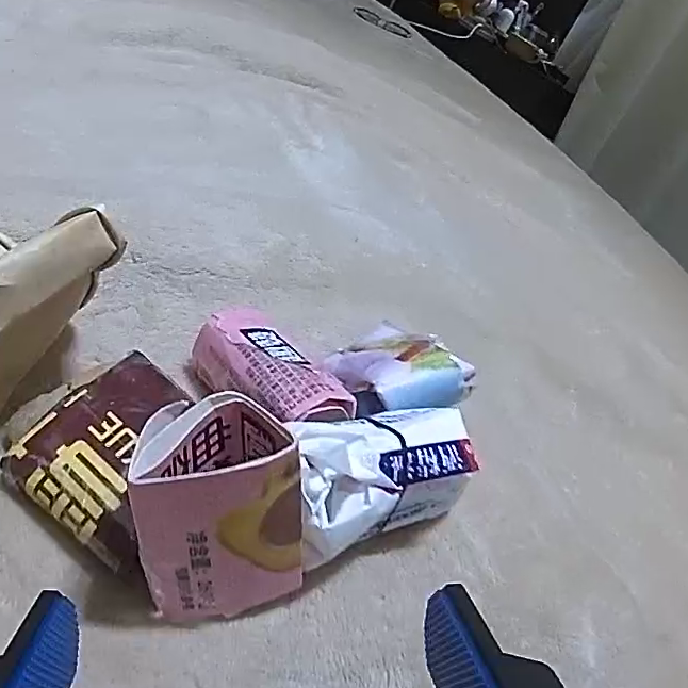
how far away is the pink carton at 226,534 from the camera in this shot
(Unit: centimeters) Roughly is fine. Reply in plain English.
Looking through the camera, the pink carton at 226,534 is about 16cm away.
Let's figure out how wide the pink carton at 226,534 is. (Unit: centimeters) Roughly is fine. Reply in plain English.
The true width of the pink carton at 226,534 is 4cm.
